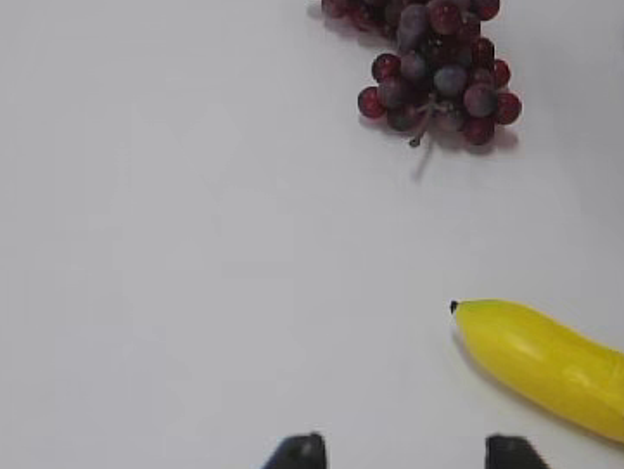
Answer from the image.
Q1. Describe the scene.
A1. A bunch of dark red and purple grapes lies at the top of a plain white surface, partly cut off by the frame. A yellow banana with a dark tip extends past the right edge lower down. Two dark gripper tips show at the bottom edge.

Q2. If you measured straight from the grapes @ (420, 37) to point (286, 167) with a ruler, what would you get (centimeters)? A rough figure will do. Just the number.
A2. 10

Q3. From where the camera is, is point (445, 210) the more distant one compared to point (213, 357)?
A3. Yes.

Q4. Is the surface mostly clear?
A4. Yes, most of it is empty.

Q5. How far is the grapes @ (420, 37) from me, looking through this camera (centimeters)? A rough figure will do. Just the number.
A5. 44

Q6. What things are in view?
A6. A bunch of dark red and purple grapes, a yellow banana, and the dark tips of a gripper are in view.

